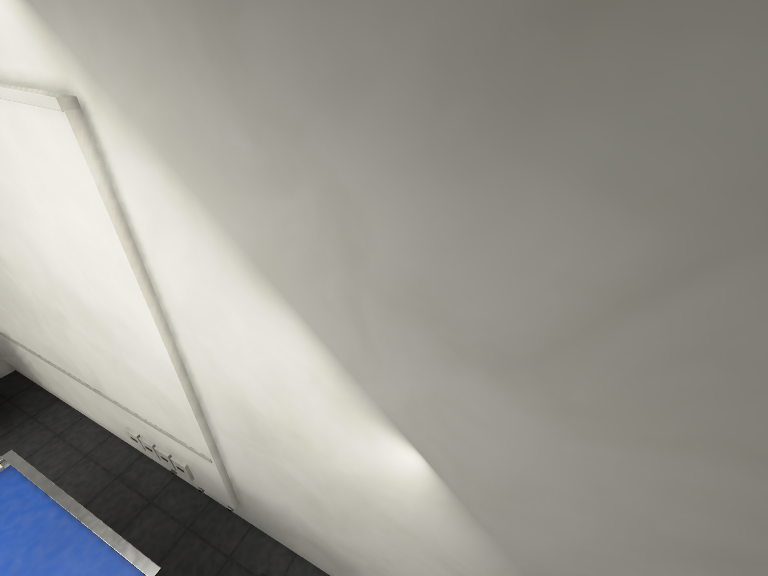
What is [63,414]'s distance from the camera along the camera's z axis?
2802 mm

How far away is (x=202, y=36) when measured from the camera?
24.36 inches

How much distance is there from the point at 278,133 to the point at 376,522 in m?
1.433

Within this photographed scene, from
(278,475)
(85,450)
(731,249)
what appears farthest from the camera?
(85,450)

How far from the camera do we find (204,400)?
1.506 metres

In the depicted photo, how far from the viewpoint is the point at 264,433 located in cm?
140.4

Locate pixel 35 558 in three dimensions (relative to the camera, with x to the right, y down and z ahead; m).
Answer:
(-1.371, 1.064, 1.350)

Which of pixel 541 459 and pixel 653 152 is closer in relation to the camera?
pixel 653 152

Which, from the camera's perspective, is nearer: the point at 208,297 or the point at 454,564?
the point at 208,297

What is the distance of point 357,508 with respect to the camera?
1.380m

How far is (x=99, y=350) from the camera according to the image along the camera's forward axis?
165.9 centimetres

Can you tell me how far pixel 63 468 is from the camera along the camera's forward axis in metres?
2.461

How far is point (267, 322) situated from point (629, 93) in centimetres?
91.8

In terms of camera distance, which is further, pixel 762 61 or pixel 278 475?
pixel 278 475

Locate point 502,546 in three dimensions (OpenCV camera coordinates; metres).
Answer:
(0.363, 0.792, 1.052)

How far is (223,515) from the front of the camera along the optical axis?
2279mm

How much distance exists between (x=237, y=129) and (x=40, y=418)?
3.503m

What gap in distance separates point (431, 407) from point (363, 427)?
0.952 ft

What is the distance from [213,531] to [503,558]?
1.979 metres

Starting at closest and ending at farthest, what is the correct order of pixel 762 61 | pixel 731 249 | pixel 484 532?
pixel 762 61, pixel 731 249, pixel 484 532

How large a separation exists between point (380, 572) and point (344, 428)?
41.94 inches

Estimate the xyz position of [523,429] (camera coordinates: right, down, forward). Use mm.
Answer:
(311, 316, 766)

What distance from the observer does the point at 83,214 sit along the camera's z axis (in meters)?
1.053
